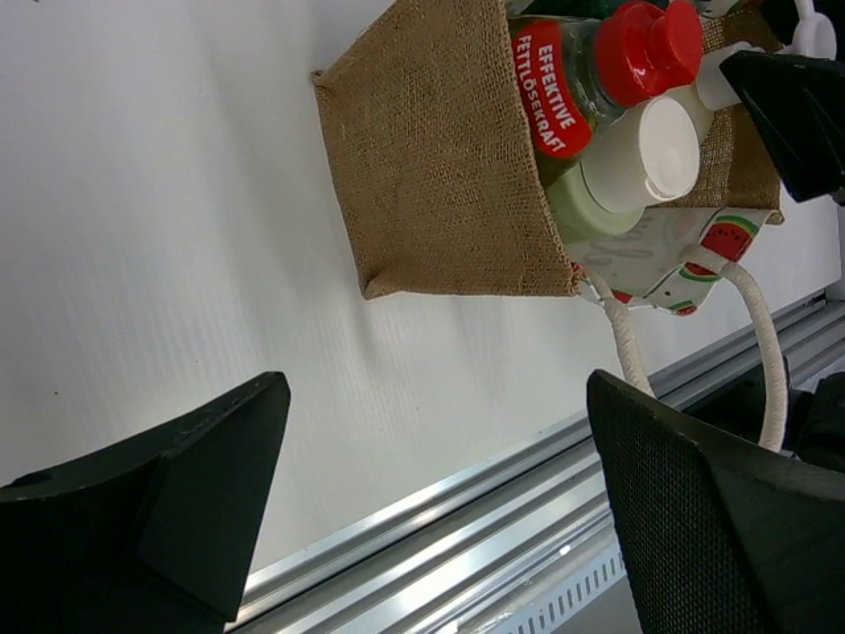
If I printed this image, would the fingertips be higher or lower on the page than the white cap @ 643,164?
Lower.

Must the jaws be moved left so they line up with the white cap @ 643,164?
No

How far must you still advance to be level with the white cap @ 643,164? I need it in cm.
11.5 cm.

